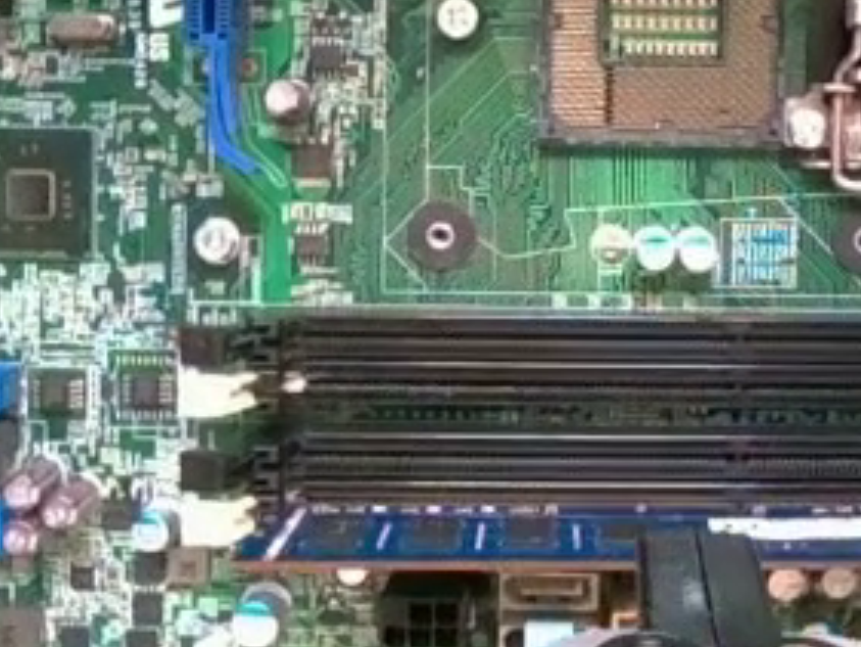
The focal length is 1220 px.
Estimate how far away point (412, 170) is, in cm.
21.4
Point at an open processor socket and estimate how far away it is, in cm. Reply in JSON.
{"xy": [669, 19], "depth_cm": 21.3}
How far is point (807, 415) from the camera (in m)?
0.213
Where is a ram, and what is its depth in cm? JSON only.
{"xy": [427, 528], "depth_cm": 19.8}
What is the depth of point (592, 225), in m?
0.215
